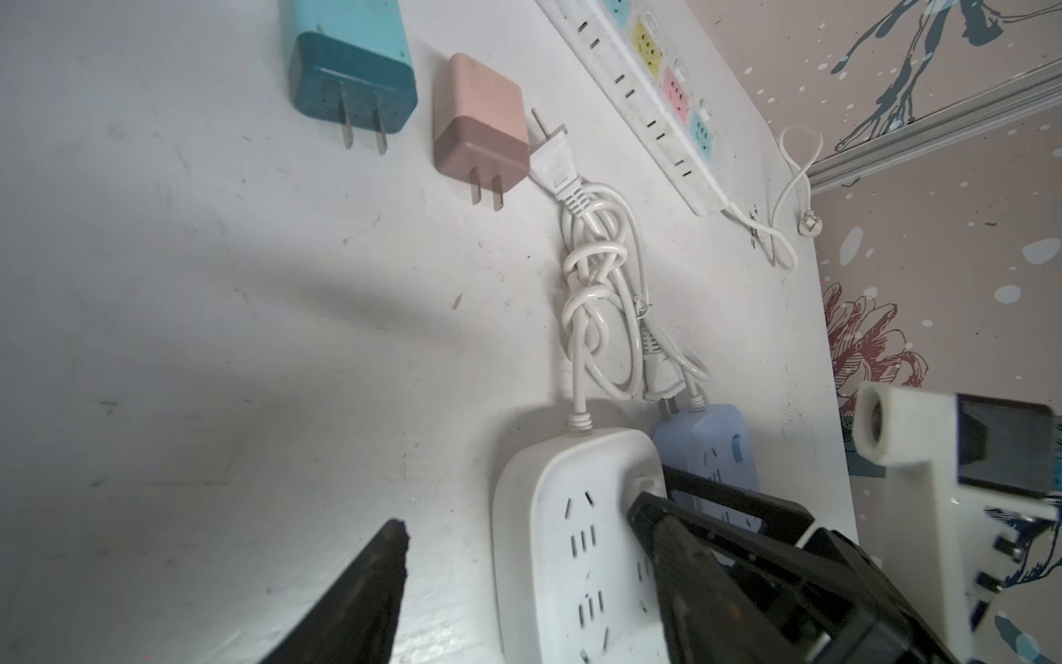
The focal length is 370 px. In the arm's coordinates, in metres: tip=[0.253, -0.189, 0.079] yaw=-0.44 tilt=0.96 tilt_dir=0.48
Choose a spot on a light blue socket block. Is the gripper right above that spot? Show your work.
Light blue socket block: pixel (702, 444)
Going straight down, the gripper lands at: (407, 500)
Error right in the image ≈ 0.179 m
Error up in the image ≈ 0.014 m
Image right, in the arm's axes = (cos(yaw), sin(yaw)) = (cos(-0.44), sin(-0.44)) = (0.905, -0.426)
Image up, in the arm's axes = (-sin(yaw), cos(yaw)) = (0.426, 0.905)
Move = error right × image right + error up × image up = 0.179 × (0.905, -0.426) + 0.014 × (0.426, 0.905) = (0.168, -0.064) m
Goal = tip + move = (0.253, -0.189) + (0.168, -0.064) = (0.421, -0.253) m
Length of the move = √(0.168² + (-0.064)²) = 0.180 m
Lined up (within 0.02 m)? 0.180 ≥ 0.02, so no
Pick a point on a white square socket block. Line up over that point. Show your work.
White square socket block: pixel (573, 570)
Going straight down, the gripper lands at: (407, 500)
Error right in the image ≈ 0.059 m
Error up in the image ≈ -0.029 m
Image right, in the arm's axes = (cos(yaw), sin(yaw)) = (cos(-0.44), sin(-0.44)) = (0.905, -0.426)
Image up, in the arm's axes = (-sin(yaw), cos(yaw)) = (0.426, 0.905)
Move = error right × image right + error up × image up = 0.059 × (0.905, -0.426) + (-0.029) × (0.426, 0.905) = (0.041, -0.051) m
Goal = tip + move = (0.253, -0.189) + (0.041, -0.051) = (0.294, -0.240) m
Length of the move = √(0.041² + (-0.051)²) = 0.065 m
Lined up to begin with (within 0.02 m)? 0.065 ≥ 0.02, so no
